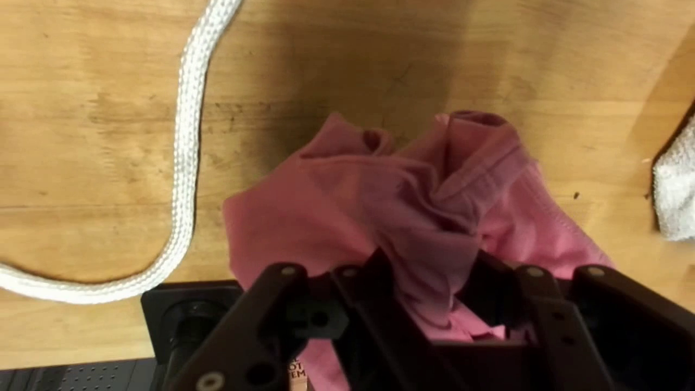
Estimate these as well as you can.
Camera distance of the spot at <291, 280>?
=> 114 mm
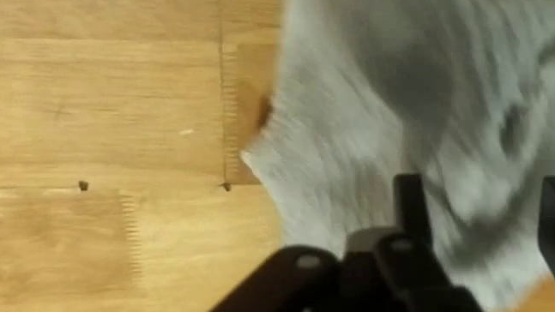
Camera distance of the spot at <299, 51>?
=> 257 mm
